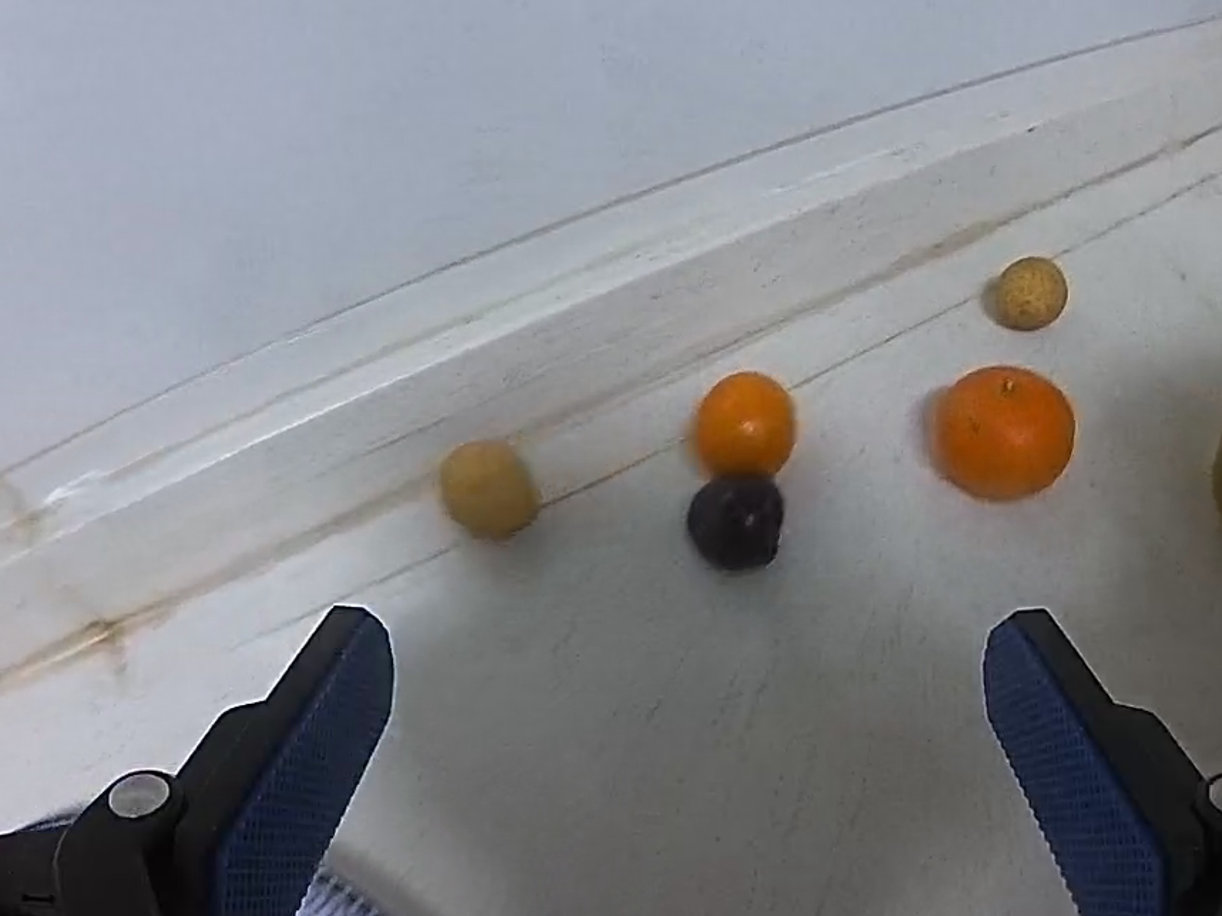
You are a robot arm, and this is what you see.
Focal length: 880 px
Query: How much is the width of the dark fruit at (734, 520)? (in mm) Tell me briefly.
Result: My estimate is 26 millimetres.
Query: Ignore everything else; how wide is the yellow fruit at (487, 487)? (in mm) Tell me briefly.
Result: Maybe 26 millimetres.
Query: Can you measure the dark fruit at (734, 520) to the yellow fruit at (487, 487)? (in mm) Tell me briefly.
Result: Estimated: 69 millimetres.
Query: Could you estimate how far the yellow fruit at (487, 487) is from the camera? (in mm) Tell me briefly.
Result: It's 240 millimetres away.
